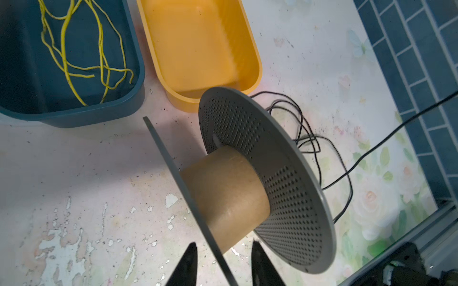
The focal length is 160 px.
Would cropping away the left half of this picture keep the part of the dark teal bin seen at (37,96) in view?
=> No
Suppose the dark teal bin seen at (37,96) moved straight down the image without any sideways drift. Would it end up in the right half of the frame?
=> No
